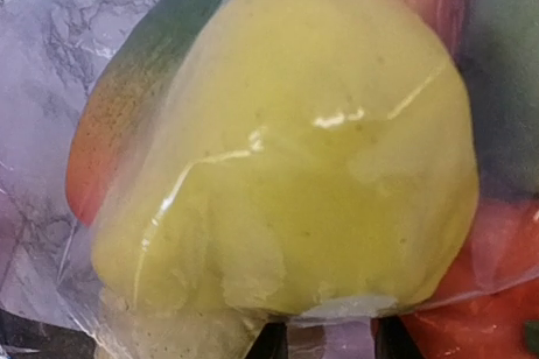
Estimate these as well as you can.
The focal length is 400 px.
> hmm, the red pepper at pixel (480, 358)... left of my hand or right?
right
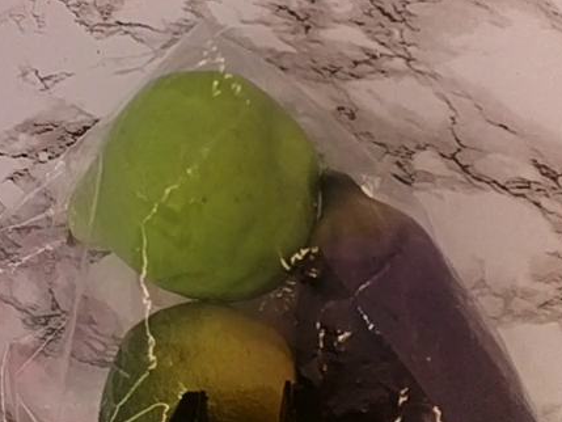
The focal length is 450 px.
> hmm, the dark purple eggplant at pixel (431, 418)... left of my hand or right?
right
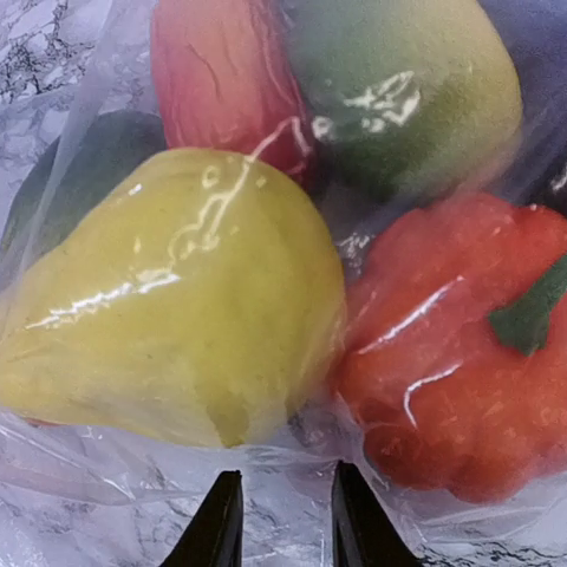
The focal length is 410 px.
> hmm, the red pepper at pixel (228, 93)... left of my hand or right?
left
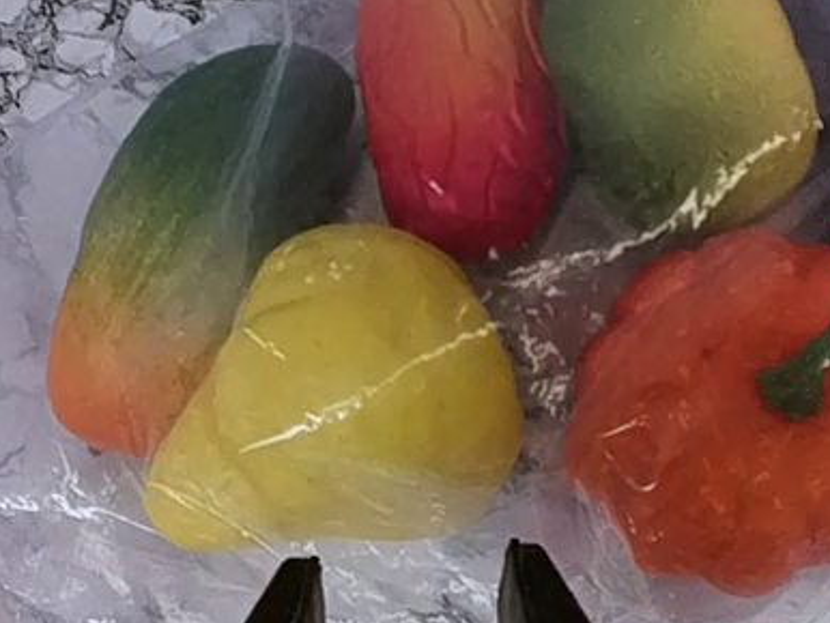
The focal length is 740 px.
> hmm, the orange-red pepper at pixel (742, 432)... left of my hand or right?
right
